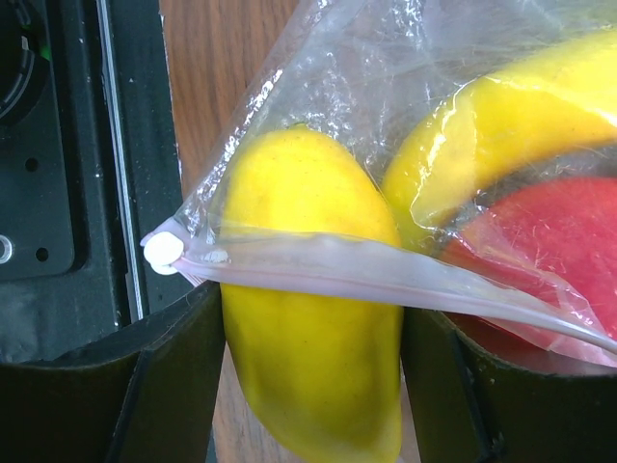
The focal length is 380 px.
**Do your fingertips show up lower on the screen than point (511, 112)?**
yes

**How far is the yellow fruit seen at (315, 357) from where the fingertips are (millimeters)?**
~43 mm

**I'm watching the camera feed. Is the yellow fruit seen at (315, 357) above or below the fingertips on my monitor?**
below

